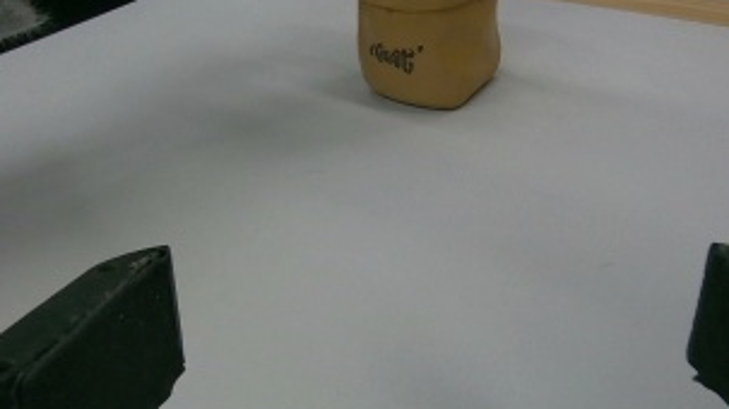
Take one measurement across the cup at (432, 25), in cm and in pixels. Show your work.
Real size ≈ 7.6 cm
Endpoints: (359, 25), (496, 25)
Size in the image = 496 − 359 = 137 px
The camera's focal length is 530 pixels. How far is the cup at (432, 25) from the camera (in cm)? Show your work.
Depth = focal length × real size / size in the image = 530 × 7.6 / 137 = 29.4 cm
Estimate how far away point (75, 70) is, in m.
0.45
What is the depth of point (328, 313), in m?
0.20
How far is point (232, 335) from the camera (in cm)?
20.2
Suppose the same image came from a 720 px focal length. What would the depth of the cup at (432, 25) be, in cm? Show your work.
Depth = focal length × real size / size in the image = 720 × 7.6 / 137 = 39.9 cm
